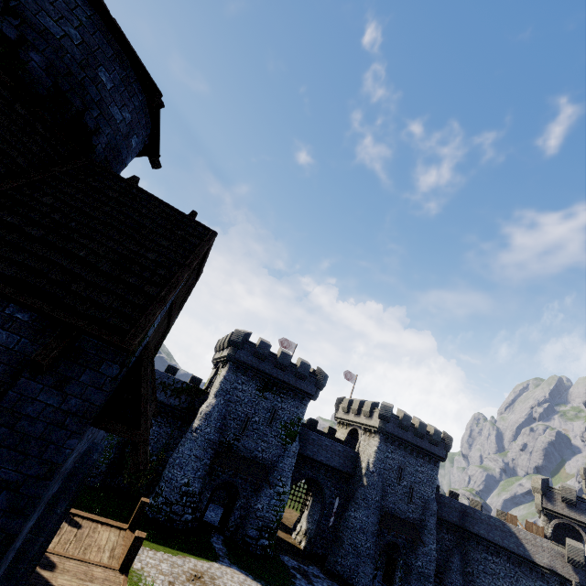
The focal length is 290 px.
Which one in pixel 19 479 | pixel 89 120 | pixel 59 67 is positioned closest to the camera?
pixel 19 479

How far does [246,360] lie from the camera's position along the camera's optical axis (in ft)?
98.6

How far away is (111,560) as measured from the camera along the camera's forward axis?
9.77 metres

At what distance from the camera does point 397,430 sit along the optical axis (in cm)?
3509

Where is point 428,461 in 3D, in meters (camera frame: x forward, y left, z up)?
(36.25, -16.71, -20.90)

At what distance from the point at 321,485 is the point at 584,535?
31.2 m

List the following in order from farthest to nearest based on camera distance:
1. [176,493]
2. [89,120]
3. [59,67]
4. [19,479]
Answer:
[176,493]
[89,120]
[59,67]
[19,479]

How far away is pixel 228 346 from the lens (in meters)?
31.9

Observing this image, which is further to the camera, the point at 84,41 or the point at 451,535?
the point at 451,535

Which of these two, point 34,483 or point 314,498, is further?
point 314,498

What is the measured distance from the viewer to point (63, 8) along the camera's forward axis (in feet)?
19.3

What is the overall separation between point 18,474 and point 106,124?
7.22m

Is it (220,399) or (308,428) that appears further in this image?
(308,428)

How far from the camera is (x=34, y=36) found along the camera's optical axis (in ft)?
18.2

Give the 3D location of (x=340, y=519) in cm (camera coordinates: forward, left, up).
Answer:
(3347, -539, -2589)

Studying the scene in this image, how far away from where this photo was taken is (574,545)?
3097 cm

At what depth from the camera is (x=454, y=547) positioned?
36031 mm

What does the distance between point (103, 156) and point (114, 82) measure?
1667 millimetres

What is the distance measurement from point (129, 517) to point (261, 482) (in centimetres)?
1119

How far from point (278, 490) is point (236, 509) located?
4.10 meters

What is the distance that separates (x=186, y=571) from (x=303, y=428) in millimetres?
17726

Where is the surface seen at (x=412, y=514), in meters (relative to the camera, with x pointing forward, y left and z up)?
(33.69, -13.74, -25.42)

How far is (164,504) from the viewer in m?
24.1
